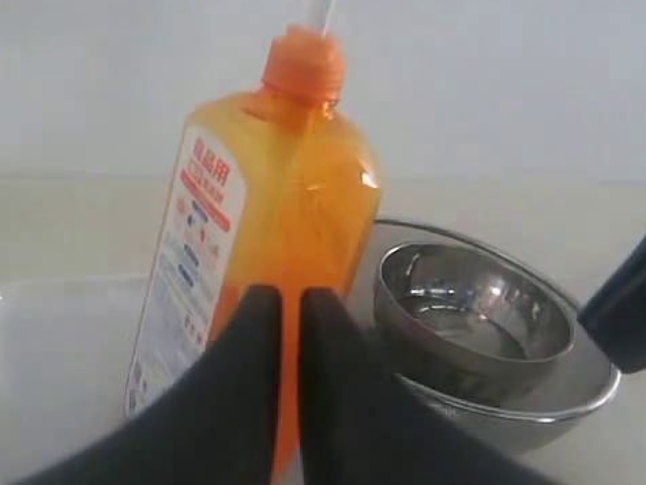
Say the depth of the bottle at pixel (278, 184).
about 27.4 cm
Say the depth of the spot at pixel (49, 64).
about 57.5 cm
Say the depth of the spot at pixel (218, 455).
about 6.6 cm
Say the depth of the spot at pixel (499, 83).
about 79.2 cm
Say the depth of the spot at pixel (359, 372).
about 8.8 cm
Say the depth of the spot at pixel (97, 275).
about 51.9 cm
